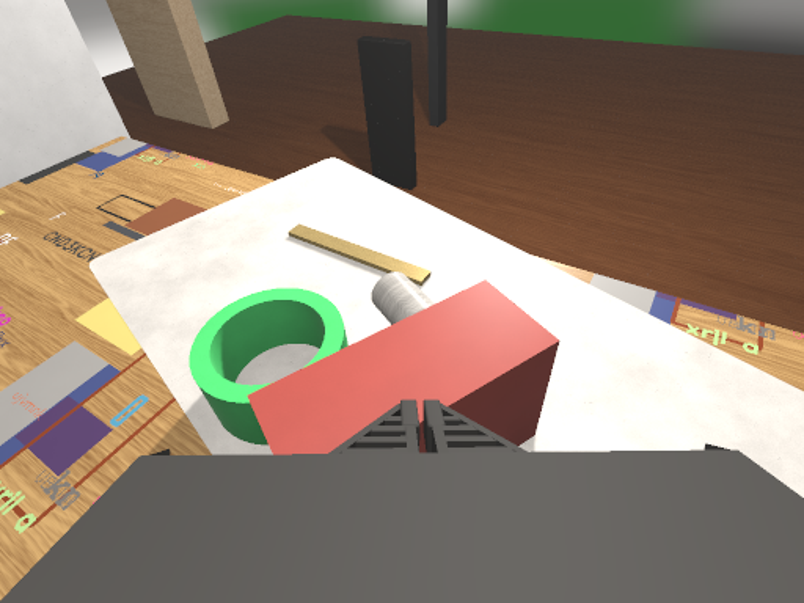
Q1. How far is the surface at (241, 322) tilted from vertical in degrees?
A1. 1 degree.

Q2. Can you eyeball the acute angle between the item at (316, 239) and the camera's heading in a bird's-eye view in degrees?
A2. 53 degrees.

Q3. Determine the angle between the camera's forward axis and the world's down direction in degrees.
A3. 47 degrees.

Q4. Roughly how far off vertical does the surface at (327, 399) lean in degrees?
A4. 90 degrees.

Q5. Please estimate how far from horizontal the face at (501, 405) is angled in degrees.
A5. 90 degrees.

